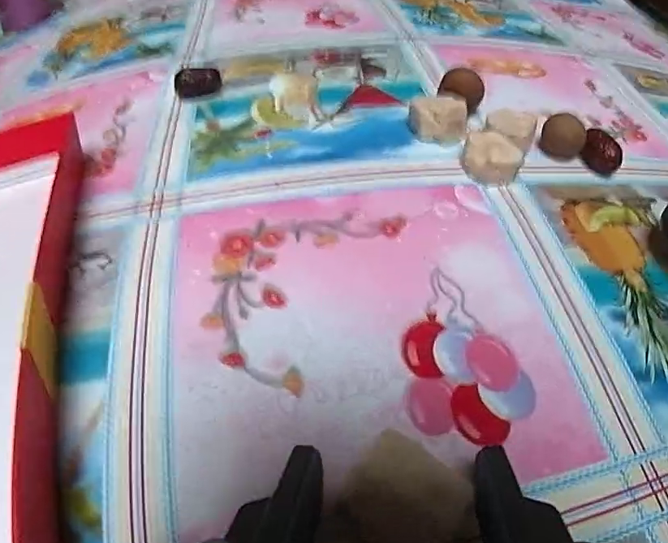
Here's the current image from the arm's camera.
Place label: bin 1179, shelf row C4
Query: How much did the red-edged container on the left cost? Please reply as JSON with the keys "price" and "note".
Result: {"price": null, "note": "The price can't be told from the photo."}
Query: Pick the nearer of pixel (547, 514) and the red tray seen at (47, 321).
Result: pixel (547, 514)
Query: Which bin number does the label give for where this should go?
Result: Bin 1179
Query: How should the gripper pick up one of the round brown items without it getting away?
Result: Gently, from both sides, so it doesn't roll.
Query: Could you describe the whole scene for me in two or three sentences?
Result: A gripper with two dark fingers is over a table covered with a colourful cloth printed with balloons, flowers and pineapples. Several pale chunks, round brown items and dark wrinkled reddish items lie towards the back. A container with a red rim and a white inside is partly visible on the left.
